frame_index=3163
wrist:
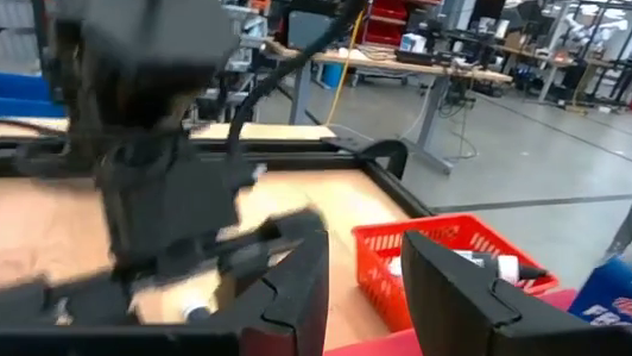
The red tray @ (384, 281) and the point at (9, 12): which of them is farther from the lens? the point at (9, 12)
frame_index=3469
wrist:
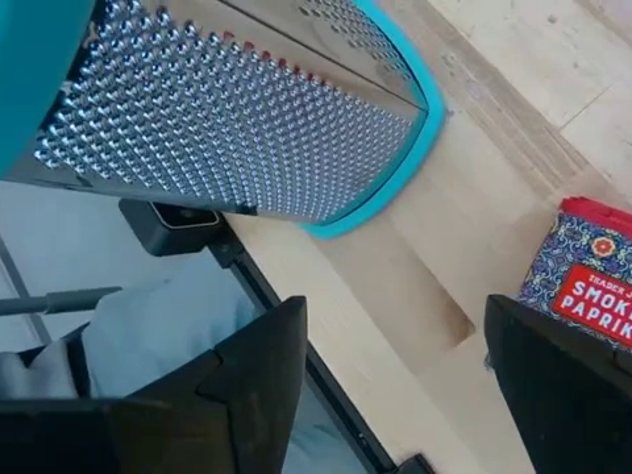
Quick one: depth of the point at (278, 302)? 0.28 meters
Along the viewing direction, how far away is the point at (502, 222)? 0.21 meters
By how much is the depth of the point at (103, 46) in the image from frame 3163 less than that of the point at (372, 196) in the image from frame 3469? 0.08 meters
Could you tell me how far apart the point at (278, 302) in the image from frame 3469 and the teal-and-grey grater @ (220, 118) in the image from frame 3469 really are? 0.17 meters
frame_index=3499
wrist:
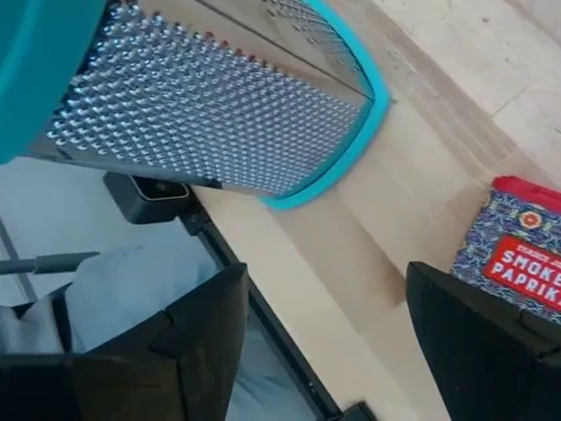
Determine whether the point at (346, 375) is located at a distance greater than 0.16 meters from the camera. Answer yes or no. yes
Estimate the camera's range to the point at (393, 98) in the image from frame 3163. 4.59 meters
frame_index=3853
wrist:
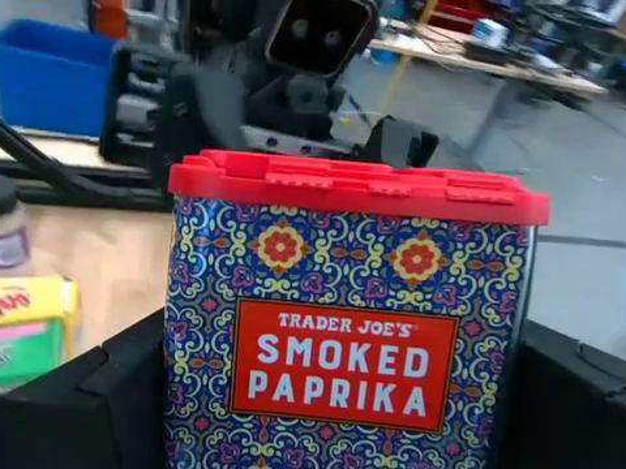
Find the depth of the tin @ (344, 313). 0.07 meters
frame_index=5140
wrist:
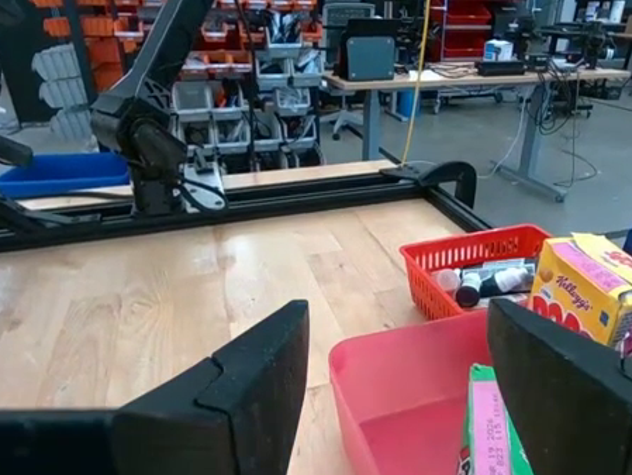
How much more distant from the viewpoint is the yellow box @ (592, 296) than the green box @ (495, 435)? 0.08 meters
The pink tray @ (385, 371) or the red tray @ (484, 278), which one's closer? the pink tray
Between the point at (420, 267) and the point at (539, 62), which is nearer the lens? the point at (420, 267)
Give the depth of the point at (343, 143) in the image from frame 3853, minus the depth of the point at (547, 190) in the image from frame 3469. 0.04 meters
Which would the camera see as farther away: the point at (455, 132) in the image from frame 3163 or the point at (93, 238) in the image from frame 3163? the point at (455, 132) in the image from frame 3163
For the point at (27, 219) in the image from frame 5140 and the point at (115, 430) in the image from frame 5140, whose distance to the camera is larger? the point at (27, 219) in the image from frame 5140
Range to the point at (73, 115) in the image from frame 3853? 1.87 meters
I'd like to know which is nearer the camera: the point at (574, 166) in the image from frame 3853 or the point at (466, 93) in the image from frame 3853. the point at (574, 166) in the image from frame 3853
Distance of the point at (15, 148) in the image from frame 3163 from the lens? 0.45 meters
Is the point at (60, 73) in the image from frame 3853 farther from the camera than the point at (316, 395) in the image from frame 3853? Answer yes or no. yes
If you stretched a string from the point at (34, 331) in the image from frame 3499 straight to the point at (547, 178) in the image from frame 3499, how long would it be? 0.68 meters
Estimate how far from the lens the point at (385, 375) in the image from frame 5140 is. 0.30 meters
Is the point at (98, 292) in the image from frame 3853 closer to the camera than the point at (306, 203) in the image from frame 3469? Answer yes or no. no
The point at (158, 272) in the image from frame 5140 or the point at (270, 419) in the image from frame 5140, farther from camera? the point at (158, 272) in the image from frame 5140
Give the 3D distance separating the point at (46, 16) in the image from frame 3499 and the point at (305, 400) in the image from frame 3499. 0.26 meters
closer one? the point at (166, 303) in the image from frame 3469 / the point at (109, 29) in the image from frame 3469 the point at (109, 29) in the image from frame 3469
